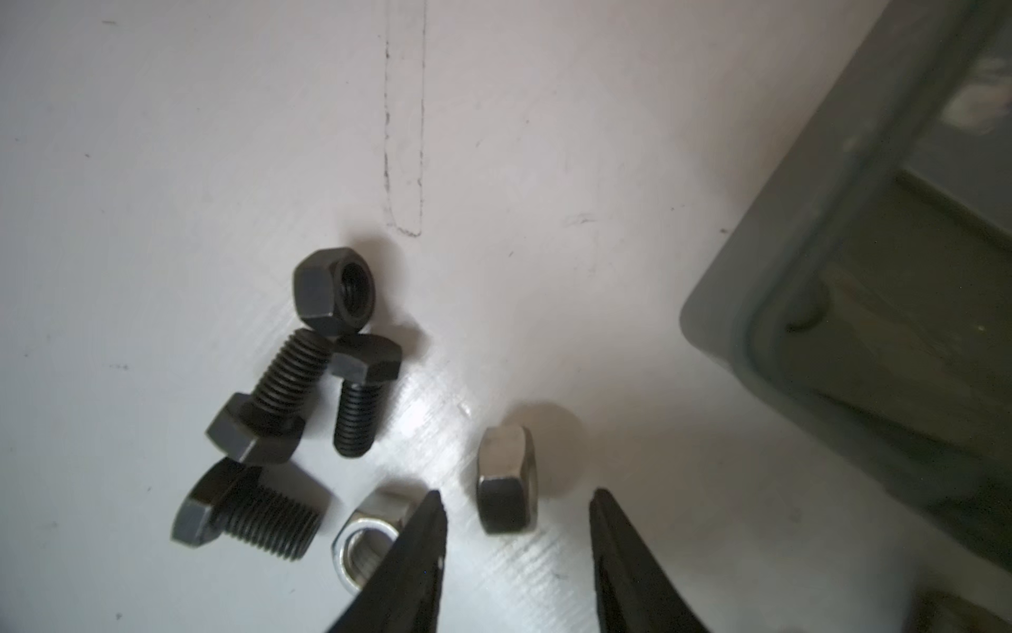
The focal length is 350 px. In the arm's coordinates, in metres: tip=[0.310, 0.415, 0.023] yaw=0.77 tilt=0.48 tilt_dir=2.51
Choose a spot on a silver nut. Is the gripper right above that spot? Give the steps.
Silver nut: pixel (506, 480)
Where the gripper would land: (512, 516)
Error right in the picture ≈ 0.000 m
Error up in the picture ≈ 0.013 m
Picture right, in the arm's axes = (cos(yaw), sin(yaw)) = (cos(0.77), sin(0.77)) = (0.718, 0.696)
Picture up, in the arm's axes = (-sin(yaw), cos(yaw)) = (-0.696, 0.718)
Move = error right · picture right + error up · picture up = 0.000 · (0.718, 0.696) + 0.013 · (-0.696, 0.718) = (-0.009, 0.009) m
Goal = tip + move = (0.310, 0.415) + (-0.009, 0.009) = (0.301, 0.424) m
Length of the move = √((-0.009)² + 0.009²) = 0.013 m
Lined up (within 0.02 m)? 0.013 < 0.02, so yes
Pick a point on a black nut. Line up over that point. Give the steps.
Black nut: pixel (334, 290)
Where the gripper would land: (512, 516)
Error right in the picture ≈ -0.046 m
Error up in the picture ≈ 0.056 m
Picture right, in the arm's axes = (cos(yaw), sin(yaw)) = (cos(0.77), sin(0.77)) = (0.718, 0.696)
Picture up, in the arm's axes = (-sin(yaw), cos(yaw)) = (-0.696, 0.718)
Move = error right · picture right + error up · picture up = -0.046 · (0.718, 0.696) + 0.056 · (-0.696, 0.718) = (-0.072, 0.008) m
Goal = tip + move = (0.310, 0.415) + (-0.072, 0.008) = (0.238, 0.423) m
Length of the move = √((-0.072)² + 0.008²) = 0.072 m
Lined up before moving (within 0.02 m)? 0.072 ≥ 0.02, so no
